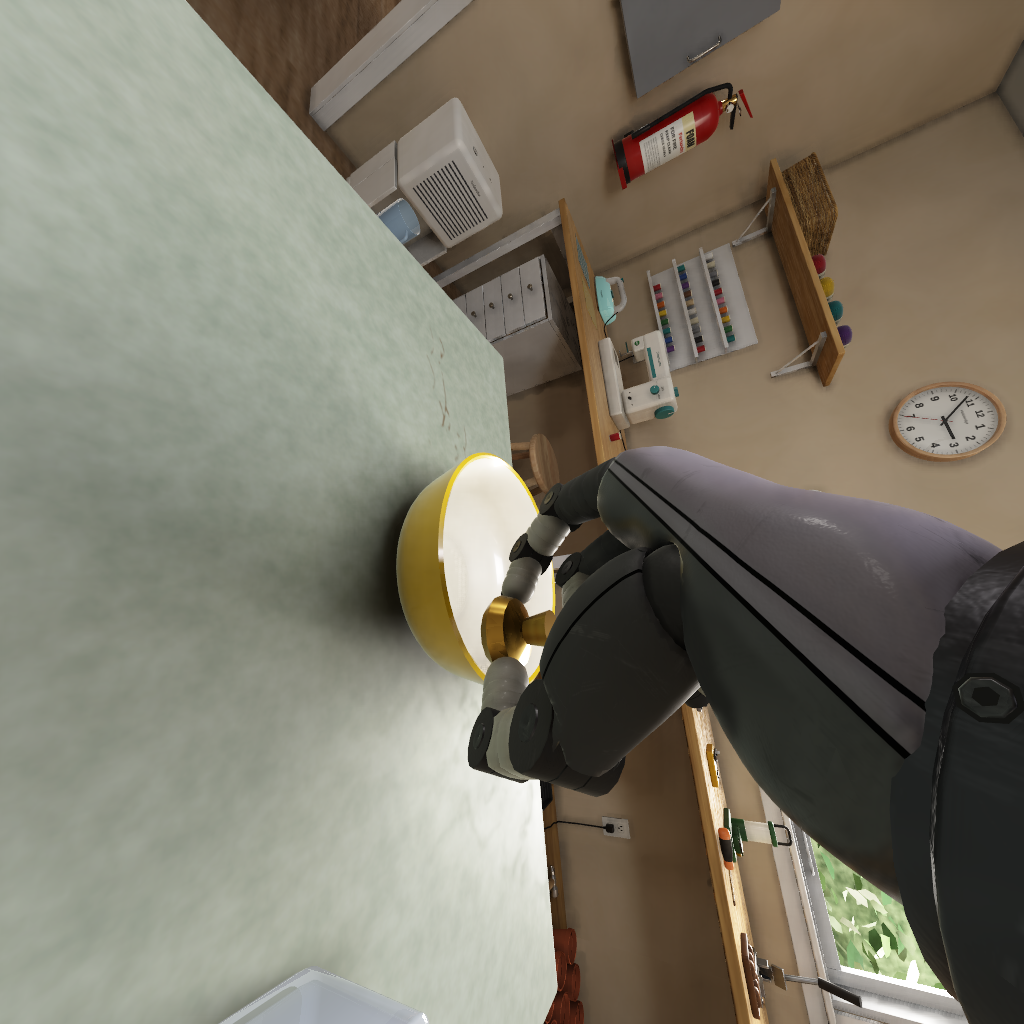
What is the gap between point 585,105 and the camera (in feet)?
5.14

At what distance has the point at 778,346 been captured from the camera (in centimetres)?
181.1

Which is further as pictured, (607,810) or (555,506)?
(607,810)

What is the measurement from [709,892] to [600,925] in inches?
19.63

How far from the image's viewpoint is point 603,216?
200.8 cm

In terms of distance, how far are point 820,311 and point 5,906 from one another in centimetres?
216.3

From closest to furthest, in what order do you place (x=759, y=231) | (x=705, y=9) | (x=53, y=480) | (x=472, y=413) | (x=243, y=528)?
1. (x=53, y=480)
2. (x=243, y=528)
3. (x=472, y=413)
4. (x=705, y=9)
5. (x=759, y=231)

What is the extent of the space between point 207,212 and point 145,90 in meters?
0.05

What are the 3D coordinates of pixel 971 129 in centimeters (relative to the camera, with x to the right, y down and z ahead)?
(190.6, -158.6, 164.1)

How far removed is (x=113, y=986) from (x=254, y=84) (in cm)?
39.4

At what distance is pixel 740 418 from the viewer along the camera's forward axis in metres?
1.82

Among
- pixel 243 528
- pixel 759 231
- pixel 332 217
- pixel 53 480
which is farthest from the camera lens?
pixel 759 231

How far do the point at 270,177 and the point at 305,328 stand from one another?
0.09 m

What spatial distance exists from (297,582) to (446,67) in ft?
6.75

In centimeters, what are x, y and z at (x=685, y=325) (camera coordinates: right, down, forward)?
(88.7, -95.3, 202.3)

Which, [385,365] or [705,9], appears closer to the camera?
[385,365]

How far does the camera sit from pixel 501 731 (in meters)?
0.11

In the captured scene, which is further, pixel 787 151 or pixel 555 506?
pixel 787 151

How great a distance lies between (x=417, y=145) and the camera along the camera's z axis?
1.44m

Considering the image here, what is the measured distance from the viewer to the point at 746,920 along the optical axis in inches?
53.99

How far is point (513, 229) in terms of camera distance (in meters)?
2.04

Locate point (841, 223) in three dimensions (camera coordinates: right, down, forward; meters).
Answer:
(1.494, -1.308, 1.795)

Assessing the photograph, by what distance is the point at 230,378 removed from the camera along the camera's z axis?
179 millimetres
